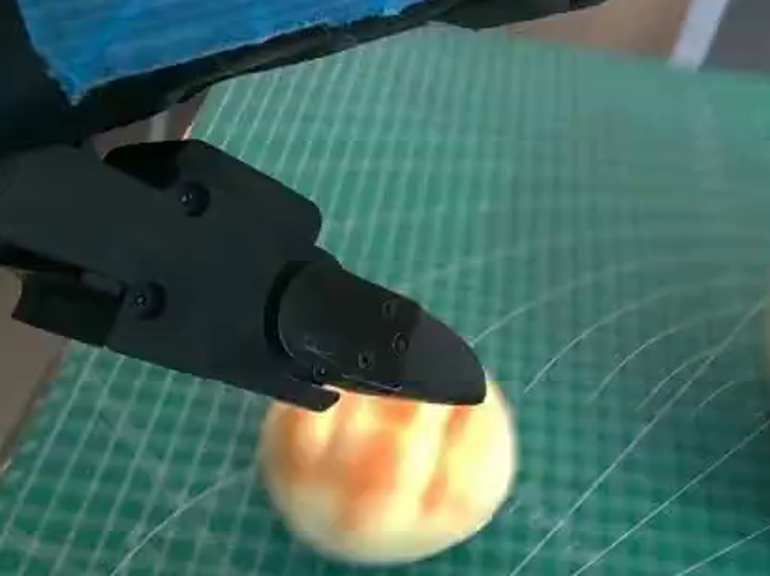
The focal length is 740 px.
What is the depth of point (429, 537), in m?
0.210
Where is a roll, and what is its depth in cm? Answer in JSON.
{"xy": [387, 471], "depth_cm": 20.3}
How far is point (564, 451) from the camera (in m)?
0.263
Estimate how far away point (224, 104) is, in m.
0.364
